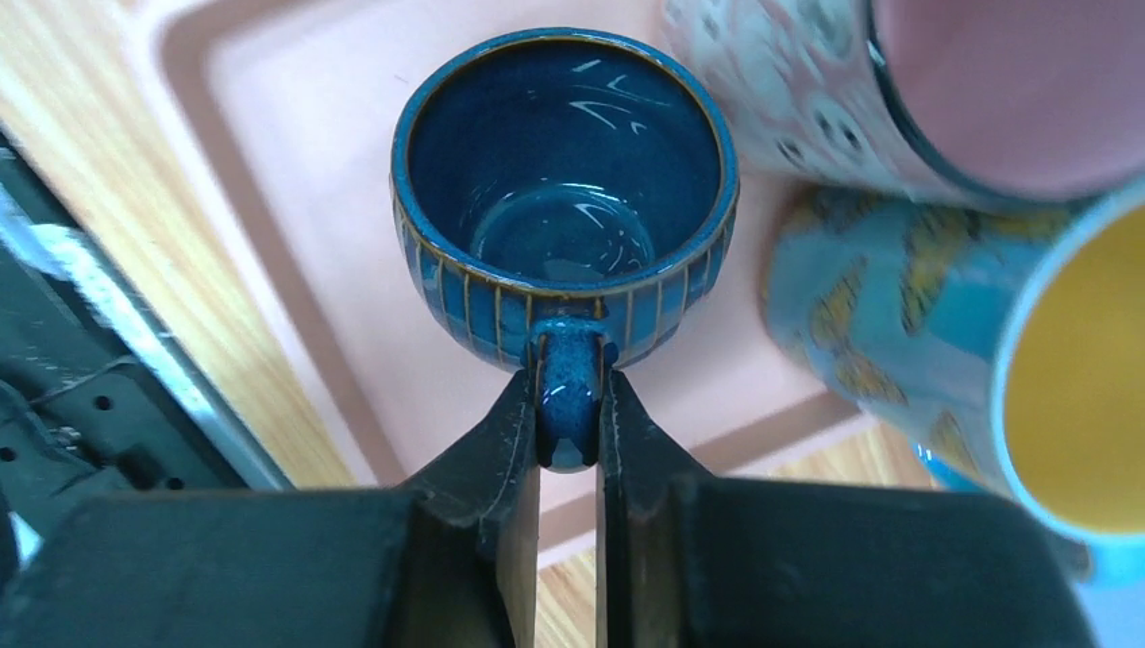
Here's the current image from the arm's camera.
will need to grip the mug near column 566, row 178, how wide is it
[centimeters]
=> About 8.6 cm
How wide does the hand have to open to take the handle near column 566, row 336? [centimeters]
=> About 1.4 cm
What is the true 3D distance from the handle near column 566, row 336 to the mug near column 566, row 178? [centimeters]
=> About 6.7 cm
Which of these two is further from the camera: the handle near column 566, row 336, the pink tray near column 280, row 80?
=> The pink tray
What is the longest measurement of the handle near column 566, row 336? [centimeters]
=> About 3.3 cm
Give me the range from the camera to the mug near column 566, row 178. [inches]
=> About 6.9 in
